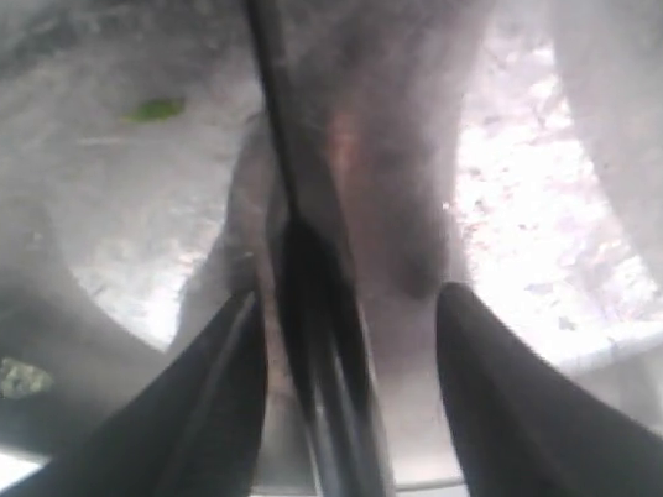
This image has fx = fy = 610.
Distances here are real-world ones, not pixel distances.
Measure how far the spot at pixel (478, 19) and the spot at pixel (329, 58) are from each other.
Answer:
The direct distance between the spot at pixel (478, 19) and the spot at pixel (329, 58) works out to 2.1cm.
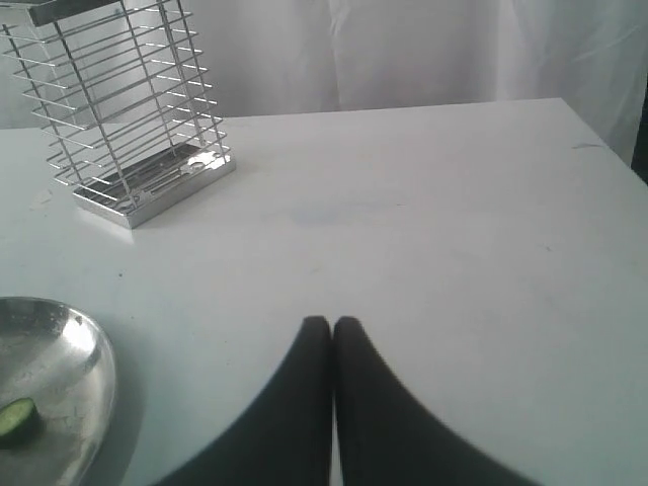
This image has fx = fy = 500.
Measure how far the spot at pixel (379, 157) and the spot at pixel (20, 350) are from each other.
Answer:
The direct distance between the spot at pixel (379, 157) and the spot at pixel (20, 350) works out to 40.2cm.
